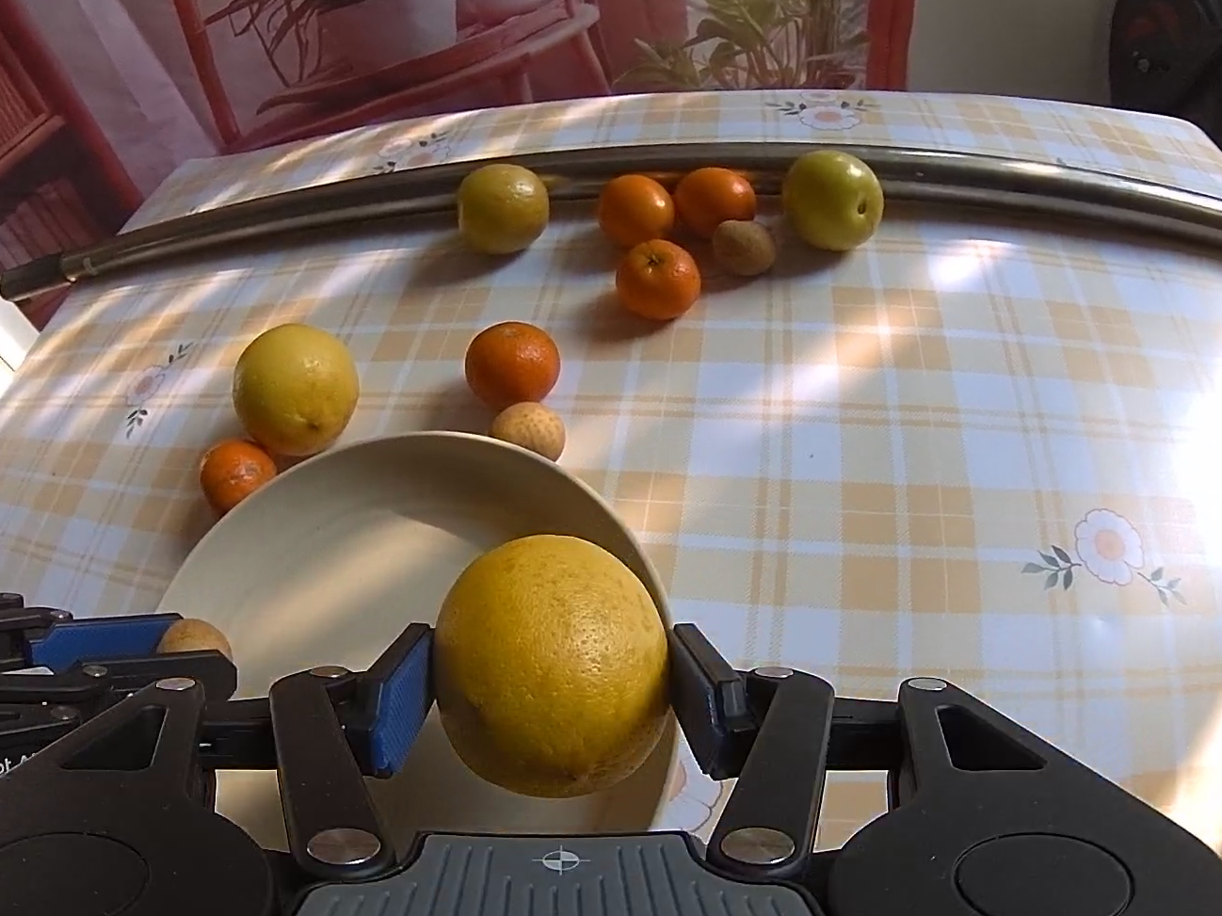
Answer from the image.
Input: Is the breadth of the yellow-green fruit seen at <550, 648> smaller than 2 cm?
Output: No
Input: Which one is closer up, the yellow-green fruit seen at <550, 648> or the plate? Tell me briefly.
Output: Looks like the yellow-green fruit.
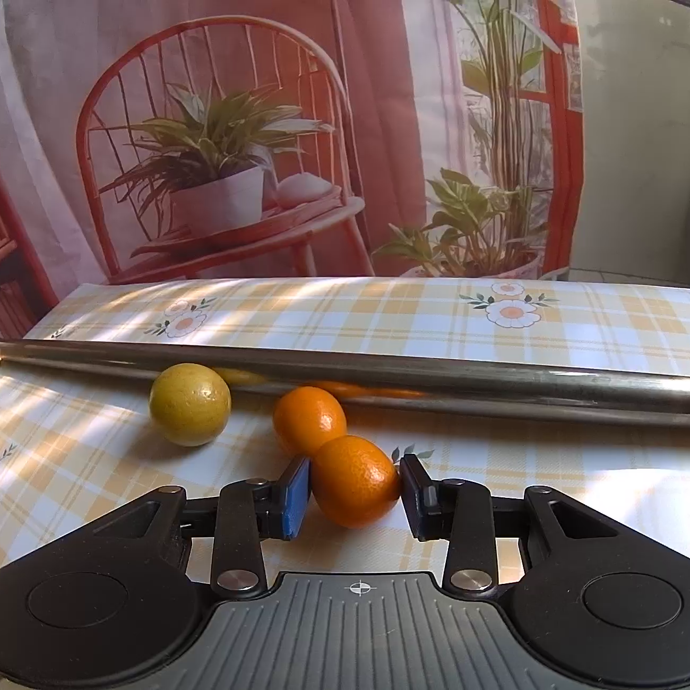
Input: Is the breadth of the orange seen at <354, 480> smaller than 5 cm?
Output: Yes
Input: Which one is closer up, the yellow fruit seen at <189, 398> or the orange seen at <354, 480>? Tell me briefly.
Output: Looks like the orange.
